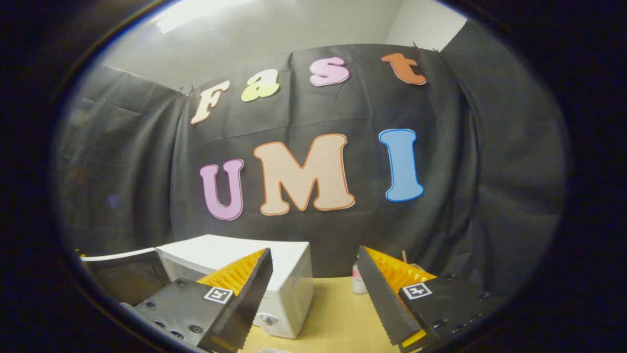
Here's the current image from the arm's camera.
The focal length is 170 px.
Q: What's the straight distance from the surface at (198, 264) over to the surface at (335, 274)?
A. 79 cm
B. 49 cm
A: B
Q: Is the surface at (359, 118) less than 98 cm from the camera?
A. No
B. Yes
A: B
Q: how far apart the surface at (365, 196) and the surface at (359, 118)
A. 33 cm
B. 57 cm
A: A
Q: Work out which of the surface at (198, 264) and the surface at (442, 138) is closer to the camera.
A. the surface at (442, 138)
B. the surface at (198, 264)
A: B
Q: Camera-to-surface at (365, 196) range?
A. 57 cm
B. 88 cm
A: A
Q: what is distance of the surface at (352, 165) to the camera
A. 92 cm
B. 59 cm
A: B
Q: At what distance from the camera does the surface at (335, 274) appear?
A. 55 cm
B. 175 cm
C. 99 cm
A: A
